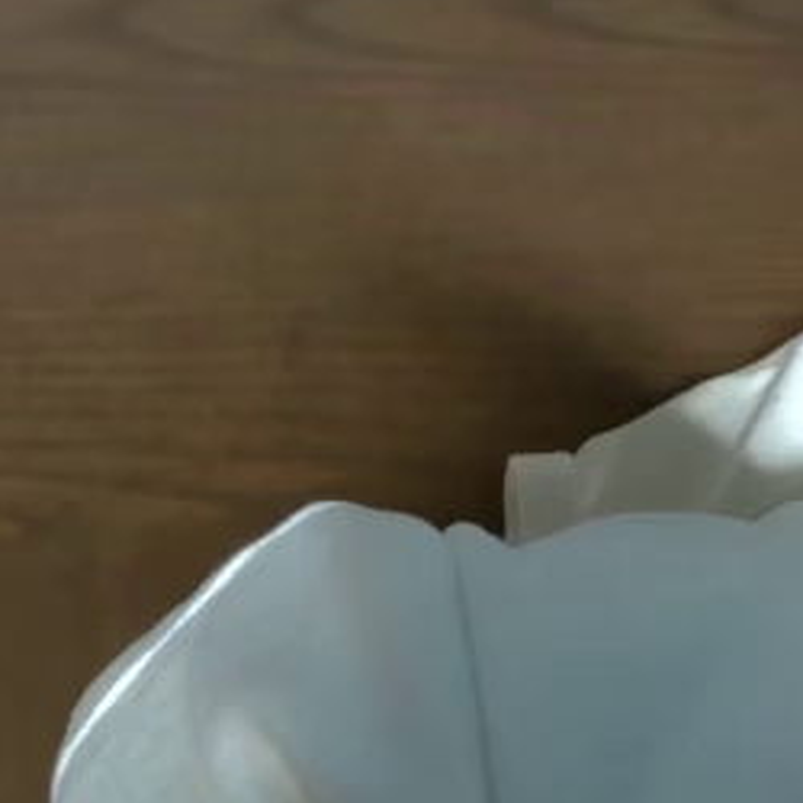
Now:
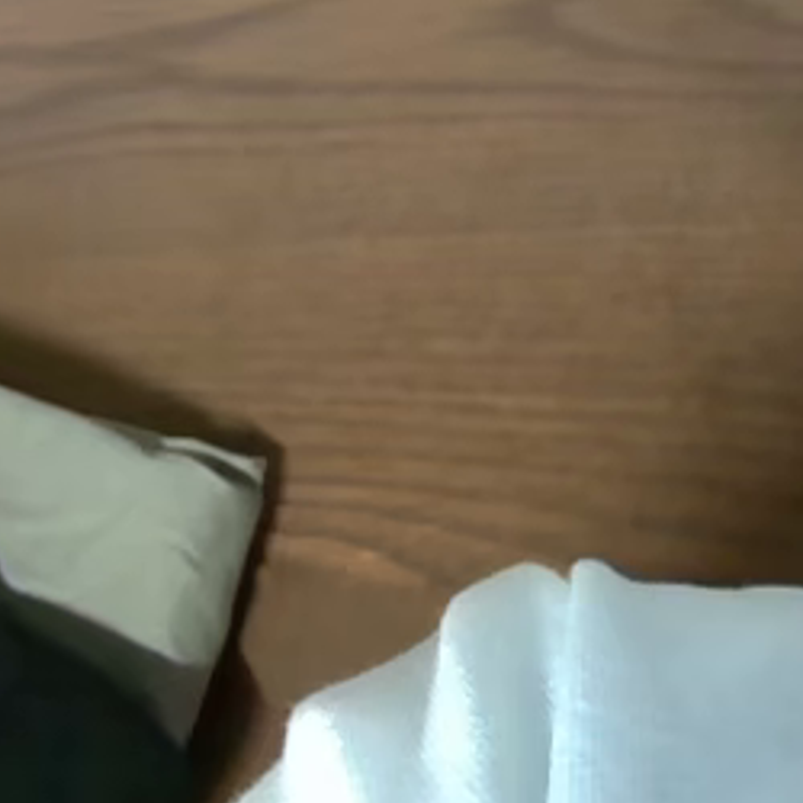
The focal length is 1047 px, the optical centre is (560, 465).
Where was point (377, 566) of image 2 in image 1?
out of view
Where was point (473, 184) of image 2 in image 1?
[49, 168]
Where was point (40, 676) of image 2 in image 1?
out of view
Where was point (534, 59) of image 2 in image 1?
[106, 58]
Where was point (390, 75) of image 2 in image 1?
out of view
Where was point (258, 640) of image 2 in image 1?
out of view
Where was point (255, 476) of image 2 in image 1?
out of view
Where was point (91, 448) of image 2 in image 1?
out of view
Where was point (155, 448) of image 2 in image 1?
out of view
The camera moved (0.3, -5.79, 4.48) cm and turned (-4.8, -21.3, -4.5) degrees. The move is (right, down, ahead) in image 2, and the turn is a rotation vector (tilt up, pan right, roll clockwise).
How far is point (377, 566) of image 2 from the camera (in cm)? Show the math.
Same point in image 1: out of view, so can't triangulate
Estimated depth: about 36.4 cm
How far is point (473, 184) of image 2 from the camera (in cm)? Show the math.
Same point in image 1: (49, 168)
Lens distortion: small
With the camera's turn undone = (49, 168) rotated by (4.8, 21.3, 4.5) degrees = (492, 82)
Disparity in y = 82 - 184 = -102 px
Pixels from centre = 82 - 465 = -383 px
Depth = (focal length * move down - pixels from centre * move ahead) / disparity = (1047 * (-5.79) - (-383) * 4.48) / (-102) = (-6062.13 - (-1715.84)) / (-102) = -4346.29 / (-102) = 42.6 cm
